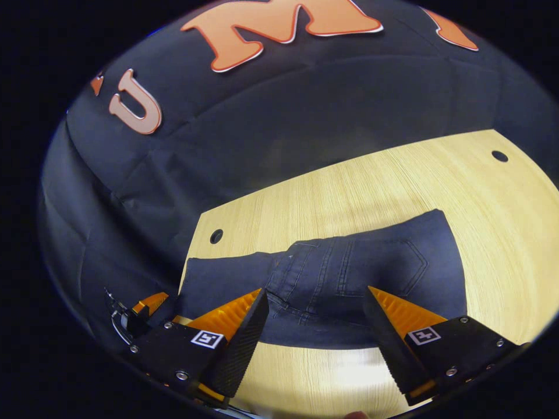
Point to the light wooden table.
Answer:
(495, 233)

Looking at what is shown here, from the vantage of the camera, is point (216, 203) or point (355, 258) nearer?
point (355, 258)

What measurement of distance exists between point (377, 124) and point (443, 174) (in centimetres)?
21.7

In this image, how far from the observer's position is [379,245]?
0.245 meters

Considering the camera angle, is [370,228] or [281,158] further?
[281,158]

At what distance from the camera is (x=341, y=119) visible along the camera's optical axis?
15.22 inches

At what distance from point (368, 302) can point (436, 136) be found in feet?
1.796

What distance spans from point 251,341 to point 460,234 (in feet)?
1.124

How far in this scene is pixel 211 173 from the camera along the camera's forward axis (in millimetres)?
609

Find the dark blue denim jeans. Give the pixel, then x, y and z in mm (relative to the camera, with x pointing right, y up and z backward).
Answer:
[338,279], at (79, -111, -232)

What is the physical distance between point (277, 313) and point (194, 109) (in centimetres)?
55.2

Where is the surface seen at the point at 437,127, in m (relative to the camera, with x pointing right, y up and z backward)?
(0.416, 0.269, -0.325)

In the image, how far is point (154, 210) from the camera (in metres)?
0.751

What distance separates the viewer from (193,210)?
819mm

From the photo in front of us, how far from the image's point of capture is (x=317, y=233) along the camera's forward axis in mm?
376

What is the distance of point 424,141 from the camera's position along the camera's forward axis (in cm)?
37.7

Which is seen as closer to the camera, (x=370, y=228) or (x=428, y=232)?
(x=428, y=232)

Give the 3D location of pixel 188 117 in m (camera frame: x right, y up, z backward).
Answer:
(-0.267, 0.288, -0.421)

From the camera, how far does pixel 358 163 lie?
1.500ft
